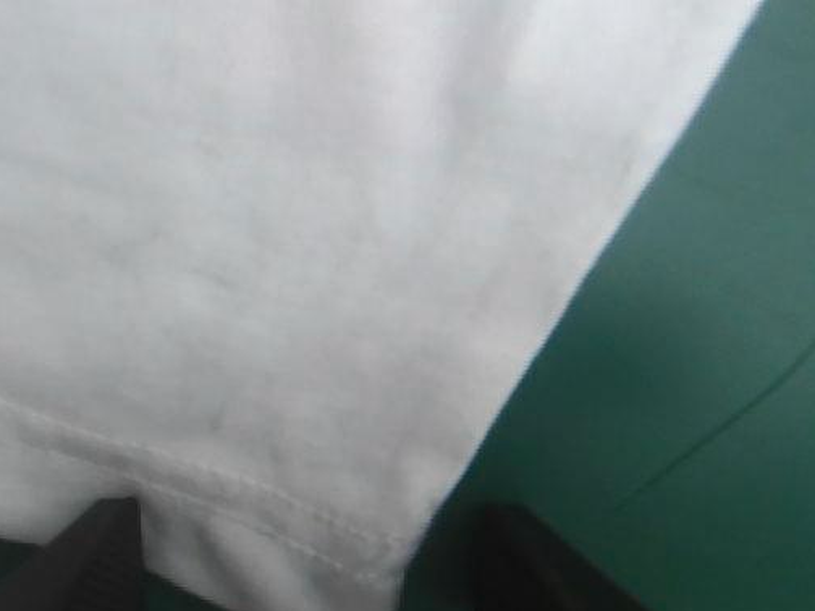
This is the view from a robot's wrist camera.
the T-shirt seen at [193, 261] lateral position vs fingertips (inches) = 0.6 left
